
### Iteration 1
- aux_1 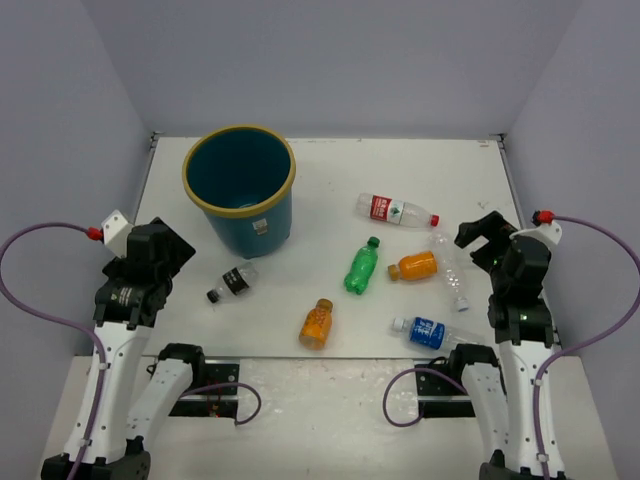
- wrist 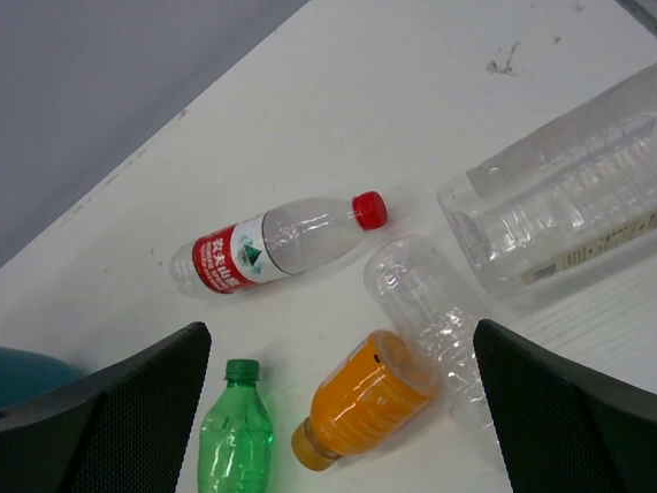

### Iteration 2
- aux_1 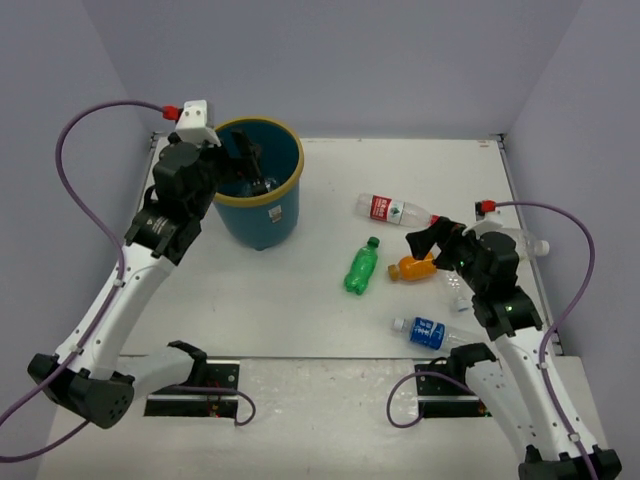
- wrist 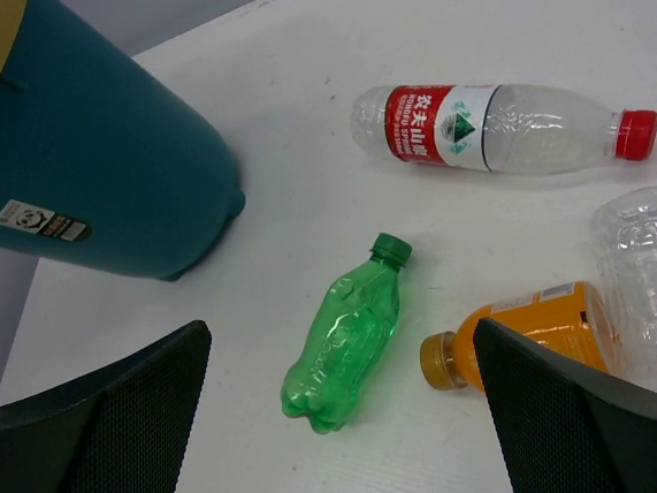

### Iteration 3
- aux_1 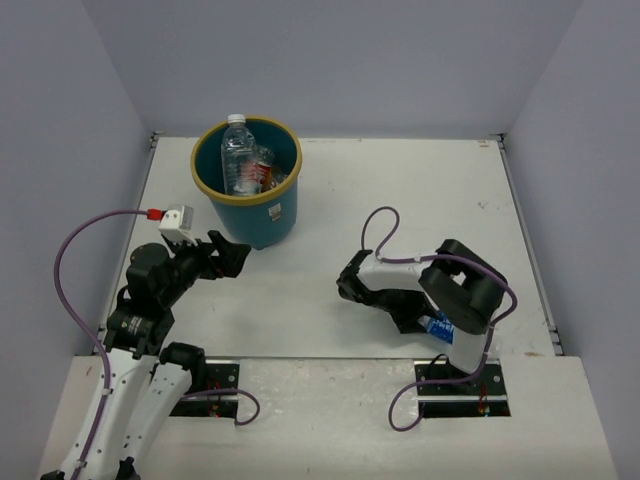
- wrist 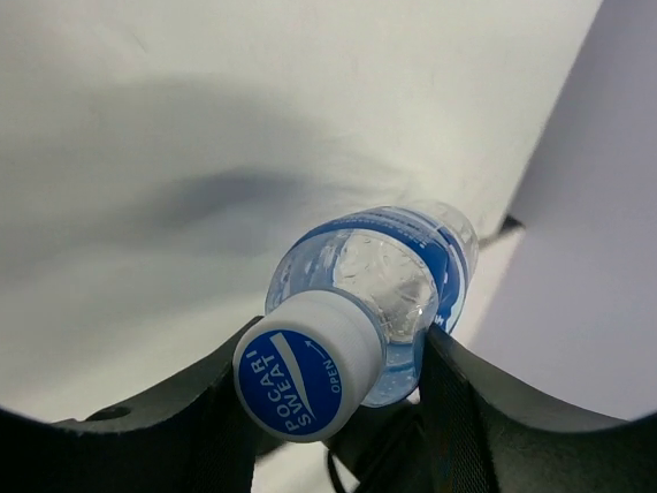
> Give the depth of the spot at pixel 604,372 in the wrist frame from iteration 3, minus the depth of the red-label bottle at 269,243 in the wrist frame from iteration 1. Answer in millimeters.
82 millimeters.
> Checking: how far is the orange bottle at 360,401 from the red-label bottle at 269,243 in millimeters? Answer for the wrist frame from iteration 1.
About 161 millimeters.
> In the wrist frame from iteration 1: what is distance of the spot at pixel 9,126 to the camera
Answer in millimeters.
About 619 millimeters.
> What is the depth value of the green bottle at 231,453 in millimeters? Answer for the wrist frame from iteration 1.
About 370 millimeters.
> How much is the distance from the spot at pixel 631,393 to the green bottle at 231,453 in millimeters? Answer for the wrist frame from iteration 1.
About 350 millimeters.
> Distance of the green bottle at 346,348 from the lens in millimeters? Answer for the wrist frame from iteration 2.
About 343 millimeters.
